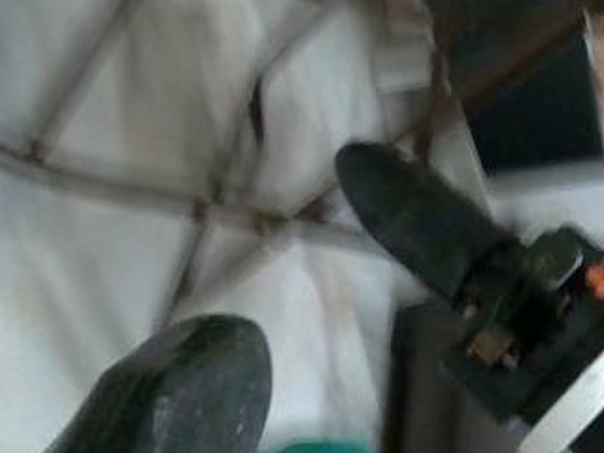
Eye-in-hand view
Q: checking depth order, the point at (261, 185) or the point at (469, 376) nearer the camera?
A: The point at (469, 376)
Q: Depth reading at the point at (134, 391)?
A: ~7.3cm
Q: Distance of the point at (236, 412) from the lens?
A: ~8.9cm
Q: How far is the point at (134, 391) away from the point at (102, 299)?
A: ~82.3cm
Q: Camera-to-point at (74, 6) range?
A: ~90.4cm
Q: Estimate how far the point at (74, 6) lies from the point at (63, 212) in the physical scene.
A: ~22.9cm
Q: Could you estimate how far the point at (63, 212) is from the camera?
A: ~86.9cm
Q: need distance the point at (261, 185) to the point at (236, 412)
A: ~94.1cm
